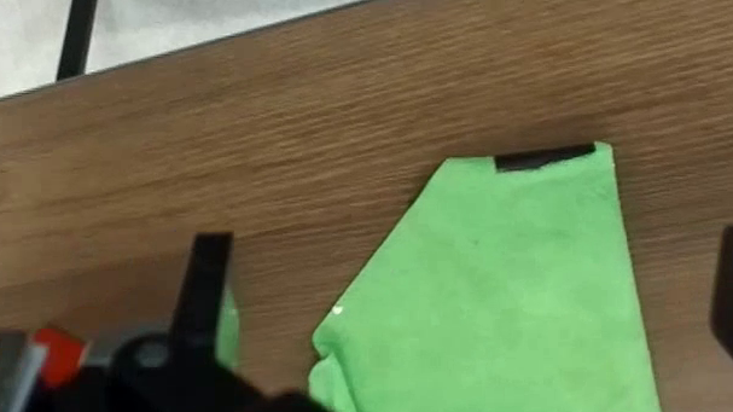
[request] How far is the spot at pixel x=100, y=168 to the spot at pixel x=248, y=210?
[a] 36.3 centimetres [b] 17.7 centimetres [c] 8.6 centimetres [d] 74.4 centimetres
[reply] [c] 8.6 centimetres
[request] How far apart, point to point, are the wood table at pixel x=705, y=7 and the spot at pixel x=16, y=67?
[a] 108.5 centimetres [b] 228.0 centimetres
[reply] [a] 108.5 centimetres
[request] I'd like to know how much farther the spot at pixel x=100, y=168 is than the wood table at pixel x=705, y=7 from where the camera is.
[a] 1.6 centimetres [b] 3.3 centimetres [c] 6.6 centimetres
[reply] [c] 6.6 centimetres
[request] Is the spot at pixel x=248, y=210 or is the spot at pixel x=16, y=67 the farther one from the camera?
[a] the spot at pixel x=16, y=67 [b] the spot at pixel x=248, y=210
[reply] [a] the spot at pixel x=16, y=67
